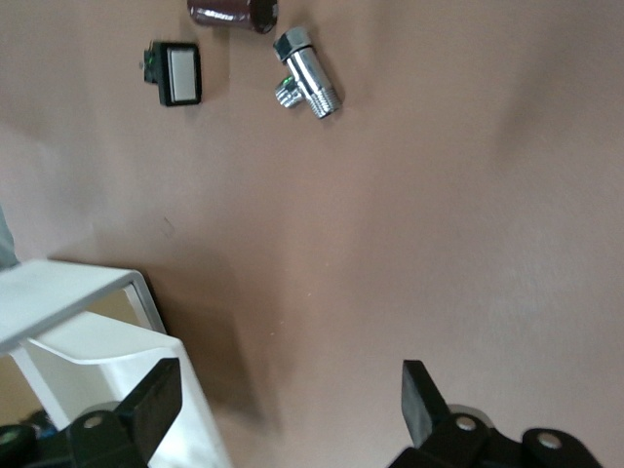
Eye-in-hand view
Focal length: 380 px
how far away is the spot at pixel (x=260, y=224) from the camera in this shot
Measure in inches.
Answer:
14.0 in.
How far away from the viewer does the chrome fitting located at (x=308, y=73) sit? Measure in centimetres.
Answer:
25.1 cm.
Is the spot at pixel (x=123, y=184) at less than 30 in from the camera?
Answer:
Yes.
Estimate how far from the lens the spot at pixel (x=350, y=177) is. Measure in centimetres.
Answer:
28.4 cm.
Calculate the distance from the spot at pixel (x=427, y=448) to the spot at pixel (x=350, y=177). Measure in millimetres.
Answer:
217 mm.
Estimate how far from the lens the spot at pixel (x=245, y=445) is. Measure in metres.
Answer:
0.549 m.
